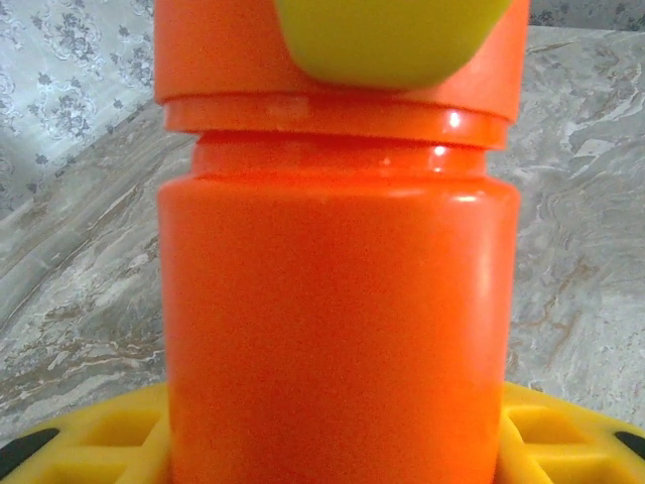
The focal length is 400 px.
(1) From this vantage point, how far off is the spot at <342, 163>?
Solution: Around 4.8 centimeters.
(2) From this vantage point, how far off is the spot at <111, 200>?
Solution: Around 40.1 centimeters.
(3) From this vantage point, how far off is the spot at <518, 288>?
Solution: Around 26.5 centimeters.
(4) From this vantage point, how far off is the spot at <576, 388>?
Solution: Around 22.0 centimeters.
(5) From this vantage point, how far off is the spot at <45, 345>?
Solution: Around 29.7 centimeters.
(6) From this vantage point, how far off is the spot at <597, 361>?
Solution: Around 22.7 centimeters.
